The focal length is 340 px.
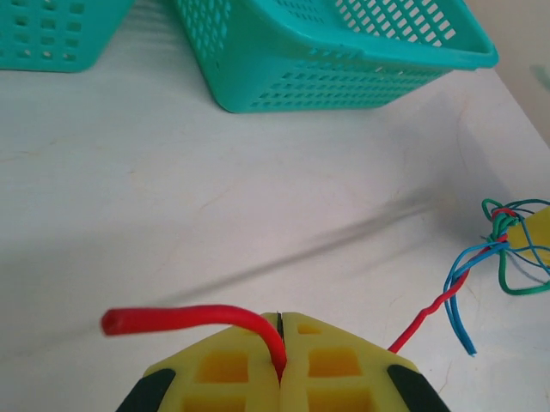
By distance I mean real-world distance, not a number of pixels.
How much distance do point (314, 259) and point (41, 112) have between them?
18.5 centimetres

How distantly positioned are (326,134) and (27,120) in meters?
0.213

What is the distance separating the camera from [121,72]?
0.725 ft

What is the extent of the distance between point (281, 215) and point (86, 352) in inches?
5.37

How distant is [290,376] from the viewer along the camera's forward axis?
2.41 inches

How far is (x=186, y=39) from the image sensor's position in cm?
26.3

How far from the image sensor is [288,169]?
0.840 feet

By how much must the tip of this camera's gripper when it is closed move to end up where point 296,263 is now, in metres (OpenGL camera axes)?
(0.012, -0.004, -0.129)

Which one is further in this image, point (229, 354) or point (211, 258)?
point (211, 258)

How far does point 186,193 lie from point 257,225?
0.049m

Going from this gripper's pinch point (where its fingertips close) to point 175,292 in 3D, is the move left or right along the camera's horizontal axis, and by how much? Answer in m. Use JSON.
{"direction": "left", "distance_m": 0.054}

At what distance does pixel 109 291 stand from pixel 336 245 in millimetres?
151

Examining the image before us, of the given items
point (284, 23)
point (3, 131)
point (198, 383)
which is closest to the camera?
point (198, 383)

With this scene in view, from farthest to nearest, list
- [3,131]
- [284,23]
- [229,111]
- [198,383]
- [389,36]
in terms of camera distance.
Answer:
[389,36] → [229,111] → [3,131] → [284,23] → [198,383]

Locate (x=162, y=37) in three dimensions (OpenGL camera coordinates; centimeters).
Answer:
(-8.5, 12.6, -25.2)

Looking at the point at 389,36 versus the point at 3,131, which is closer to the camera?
the point at 3,131

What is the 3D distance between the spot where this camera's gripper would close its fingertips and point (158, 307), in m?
0.100

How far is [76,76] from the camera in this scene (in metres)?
0.204

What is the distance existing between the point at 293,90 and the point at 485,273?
0.254 metres

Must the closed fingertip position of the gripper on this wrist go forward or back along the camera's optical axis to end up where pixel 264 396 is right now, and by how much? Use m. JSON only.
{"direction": "back", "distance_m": 0.038}

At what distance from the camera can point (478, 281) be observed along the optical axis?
0.311 metres

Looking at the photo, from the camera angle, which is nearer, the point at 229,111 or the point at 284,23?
the point at 284,23

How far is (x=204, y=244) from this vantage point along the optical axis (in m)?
0.199

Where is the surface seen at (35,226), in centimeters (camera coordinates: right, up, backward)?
(-11.5, -1.0, -16.1)

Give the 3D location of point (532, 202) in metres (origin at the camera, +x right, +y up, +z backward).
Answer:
(0.317, 0.004, -0.412)

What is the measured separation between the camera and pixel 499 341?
289 millimetres

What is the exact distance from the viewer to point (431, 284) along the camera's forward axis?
27.8cm
